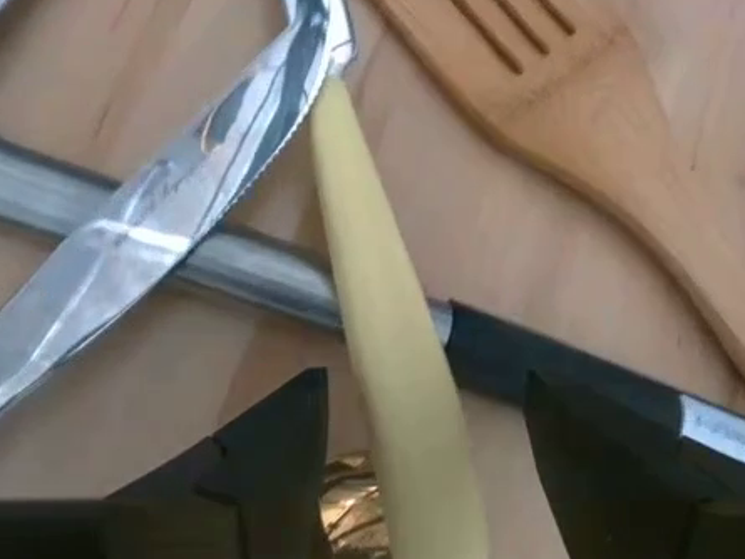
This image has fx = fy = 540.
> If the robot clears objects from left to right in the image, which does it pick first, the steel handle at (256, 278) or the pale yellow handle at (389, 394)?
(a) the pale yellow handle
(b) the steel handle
(b)
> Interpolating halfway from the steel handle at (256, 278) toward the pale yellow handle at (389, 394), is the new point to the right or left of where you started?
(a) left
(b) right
(b)
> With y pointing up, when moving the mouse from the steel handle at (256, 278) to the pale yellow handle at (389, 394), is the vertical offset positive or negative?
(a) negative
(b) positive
(a)
